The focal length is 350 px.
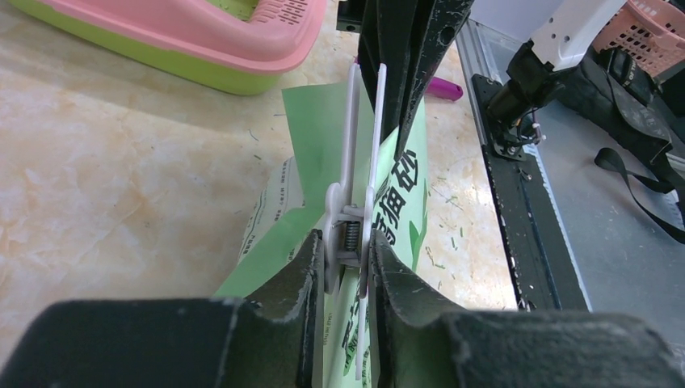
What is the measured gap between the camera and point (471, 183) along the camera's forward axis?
20.85 inches

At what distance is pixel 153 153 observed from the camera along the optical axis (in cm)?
35.9

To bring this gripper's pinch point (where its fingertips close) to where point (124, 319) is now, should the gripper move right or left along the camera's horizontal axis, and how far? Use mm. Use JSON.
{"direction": "left", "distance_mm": 21}

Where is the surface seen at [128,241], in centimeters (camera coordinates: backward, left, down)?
(-30.9, 19.7, 4.2)

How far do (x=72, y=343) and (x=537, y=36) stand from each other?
0.610m

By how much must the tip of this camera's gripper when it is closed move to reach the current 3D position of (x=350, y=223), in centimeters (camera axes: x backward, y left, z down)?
(0.1, -0.1, -0.7)

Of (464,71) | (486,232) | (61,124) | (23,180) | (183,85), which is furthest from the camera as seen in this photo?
(464,71)

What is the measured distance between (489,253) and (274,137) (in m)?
0.323

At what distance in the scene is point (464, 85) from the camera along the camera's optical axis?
0.658 m

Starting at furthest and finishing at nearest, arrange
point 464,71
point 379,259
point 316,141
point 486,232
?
point 464,71, point 486,232, point 316,141, point 379,259

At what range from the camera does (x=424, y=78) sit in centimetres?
19.8

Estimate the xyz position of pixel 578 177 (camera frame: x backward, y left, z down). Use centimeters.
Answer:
(-64.8, -43.3, -3.1)

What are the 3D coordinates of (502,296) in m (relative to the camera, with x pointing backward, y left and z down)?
(-0.445, -0.197, 0.131)

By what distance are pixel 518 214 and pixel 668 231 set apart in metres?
0.385

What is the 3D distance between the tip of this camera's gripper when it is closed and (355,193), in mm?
21

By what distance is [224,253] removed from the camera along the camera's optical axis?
337 millimetres

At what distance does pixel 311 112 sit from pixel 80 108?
0.254m

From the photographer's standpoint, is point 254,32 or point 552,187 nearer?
point 254,32

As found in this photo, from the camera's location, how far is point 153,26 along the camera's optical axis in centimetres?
32.9

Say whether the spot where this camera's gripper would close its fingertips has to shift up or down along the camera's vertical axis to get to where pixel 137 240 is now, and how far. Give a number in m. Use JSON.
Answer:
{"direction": "down", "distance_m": 0.023}

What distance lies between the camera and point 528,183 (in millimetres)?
576

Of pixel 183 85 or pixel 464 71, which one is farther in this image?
pixel 464 71

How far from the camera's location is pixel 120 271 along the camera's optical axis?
0.970 feet

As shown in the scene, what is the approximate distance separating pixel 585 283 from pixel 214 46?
22.88 inches

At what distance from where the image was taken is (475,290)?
1.419ft

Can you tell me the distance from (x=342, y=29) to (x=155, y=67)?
0.282 metres

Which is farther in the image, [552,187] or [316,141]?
[552,187]
